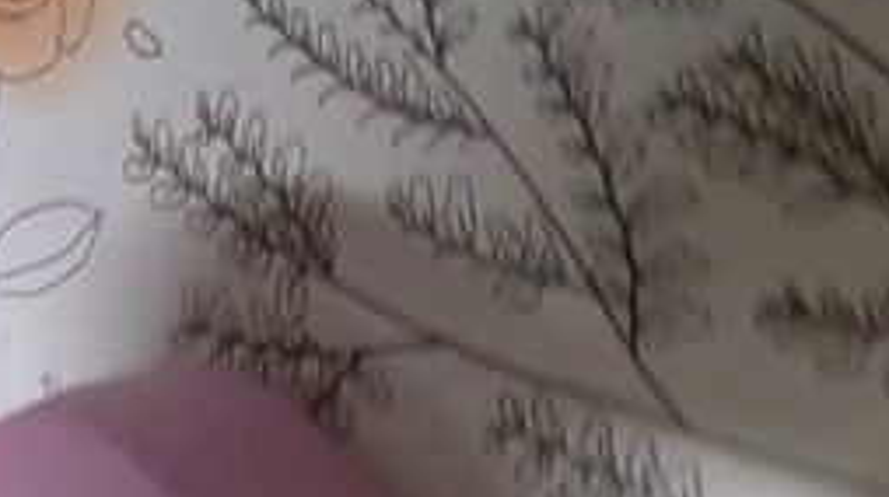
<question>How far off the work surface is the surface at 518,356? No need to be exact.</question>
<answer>0.00 meters</answer>
